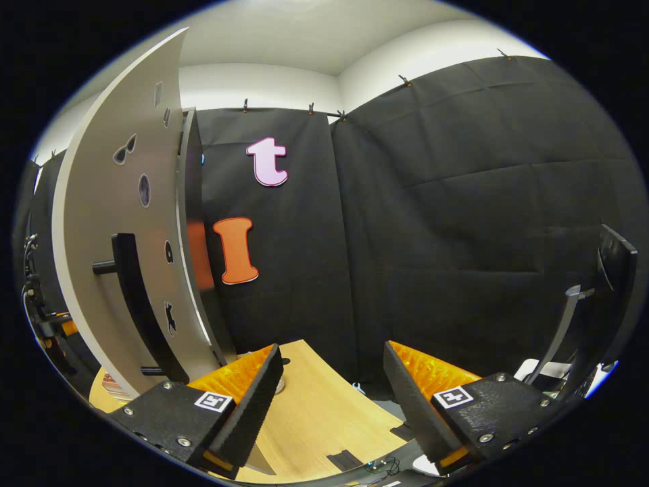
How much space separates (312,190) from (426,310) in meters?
0.85

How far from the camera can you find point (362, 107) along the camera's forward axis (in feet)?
3.33

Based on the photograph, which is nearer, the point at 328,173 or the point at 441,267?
the point at 441,267

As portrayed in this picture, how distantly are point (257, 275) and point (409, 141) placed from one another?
95.2 cm

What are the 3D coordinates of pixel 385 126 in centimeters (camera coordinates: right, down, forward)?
(29.0, -65.2, 88.0)

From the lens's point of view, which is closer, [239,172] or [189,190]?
[189,190]

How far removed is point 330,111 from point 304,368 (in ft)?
5.64

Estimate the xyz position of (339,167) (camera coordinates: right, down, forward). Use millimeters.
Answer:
(84, -511, 1205)

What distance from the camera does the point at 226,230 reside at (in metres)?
0.90

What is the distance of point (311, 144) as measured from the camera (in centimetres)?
112.3

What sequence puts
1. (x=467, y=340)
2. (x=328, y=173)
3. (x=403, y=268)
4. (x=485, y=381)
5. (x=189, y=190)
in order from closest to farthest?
(x=485, y=381) < (x=189, y=190) < (x=467, y=340) < (x=403, y=268) < (x=328, y=173)

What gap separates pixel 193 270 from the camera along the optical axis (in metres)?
0.38

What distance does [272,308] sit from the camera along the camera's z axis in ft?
3.21

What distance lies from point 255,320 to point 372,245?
0.70 m

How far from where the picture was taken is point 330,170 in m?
1.16

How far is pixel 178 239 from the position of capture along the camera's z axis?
0.36 metres

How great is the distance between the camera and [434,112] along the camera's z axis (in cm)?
62.8

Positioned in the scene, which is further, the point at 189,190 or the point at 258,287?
the point at 258,287

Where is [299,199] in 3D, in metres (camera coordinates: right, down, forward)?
(-0.128, -0.250, 1.068)

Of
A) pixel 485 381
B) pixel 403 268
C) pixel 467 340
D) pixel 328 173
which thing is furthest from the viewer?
pixel 328 173

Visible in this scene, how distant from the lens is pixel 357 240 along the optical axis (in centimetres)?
110.9

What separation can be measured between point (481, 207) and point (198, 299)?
81.3 centimetres

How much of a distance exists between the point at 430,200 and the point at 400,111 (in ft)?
1.71
